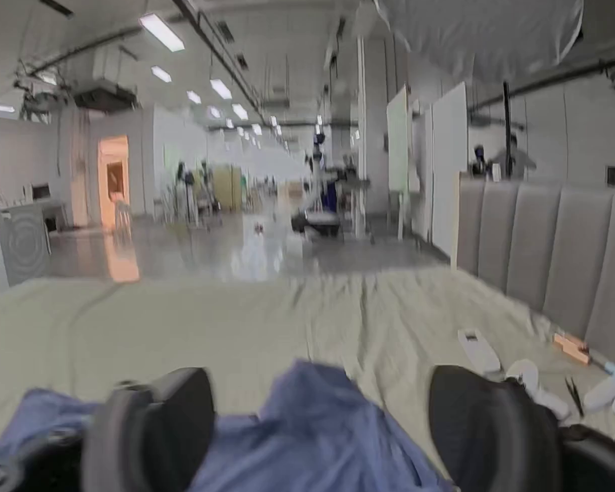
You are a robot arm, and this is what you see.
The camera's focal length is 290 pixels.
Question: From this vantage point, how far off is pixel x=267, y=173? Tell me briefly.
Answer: Around 7.16 m.

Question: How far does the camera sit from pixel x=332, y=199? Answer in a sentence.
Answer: Pixel x=332, y=199 sits about 4.41 m away.

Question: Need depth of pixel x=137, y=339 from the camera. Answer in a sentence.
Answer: I'd say 0.58 m.

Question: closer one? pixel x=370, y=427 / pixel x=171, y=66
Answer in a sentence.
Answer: That would be pixel x=370, y=427.

